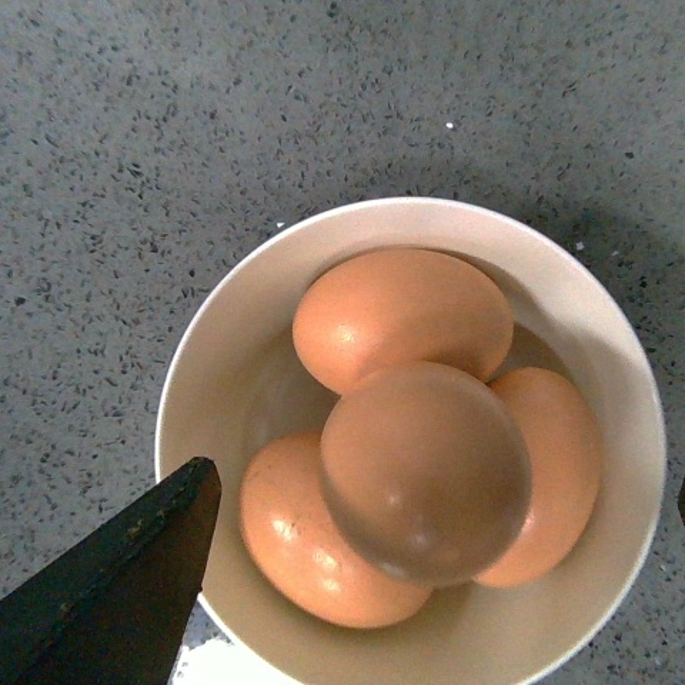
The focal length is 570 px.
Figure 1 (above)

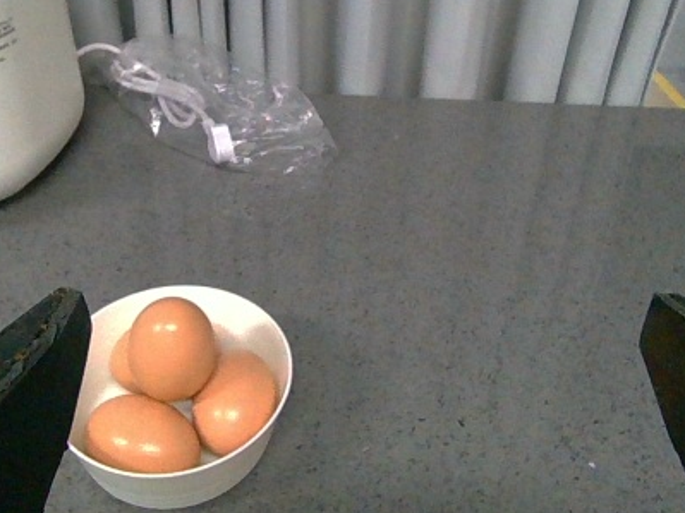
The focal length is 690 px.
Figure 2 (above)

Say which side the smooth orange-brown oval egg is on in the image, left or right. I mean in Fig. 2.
Left
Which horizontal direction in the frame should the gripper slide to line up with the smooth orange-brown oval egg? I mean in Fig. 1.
Right
